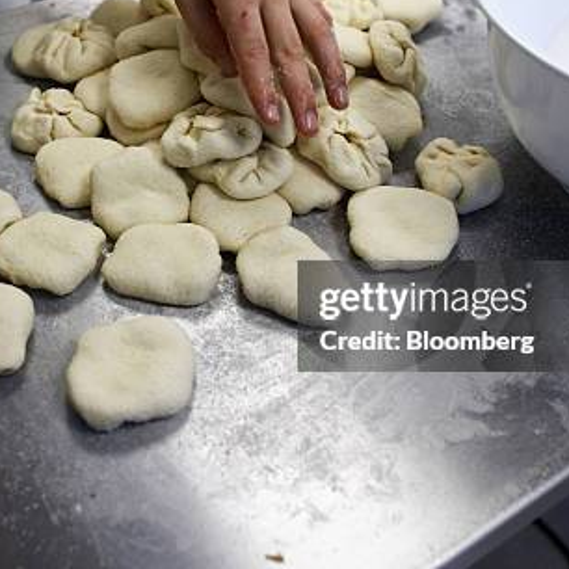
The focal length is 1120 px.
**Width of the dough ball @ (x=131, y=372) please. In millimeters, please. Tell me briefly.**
Just about 75 millimeters.

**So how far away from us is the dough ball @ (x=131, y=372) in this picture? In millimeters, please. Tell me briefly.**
Approximately 636 millimeters.

